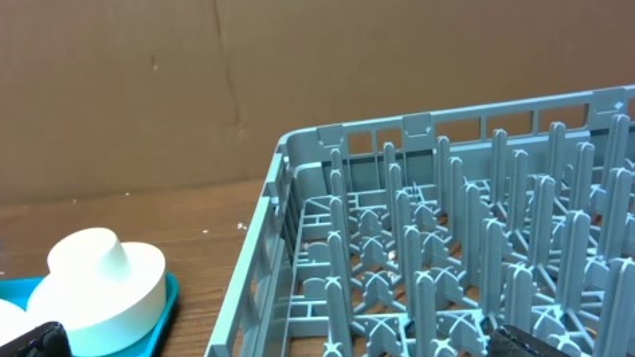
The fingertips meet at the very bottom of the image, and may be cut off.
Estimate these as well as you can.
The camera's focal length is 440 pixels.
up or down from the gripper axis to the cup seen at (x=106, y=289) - down
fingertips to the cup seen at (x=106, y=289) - 28.7 centimetres
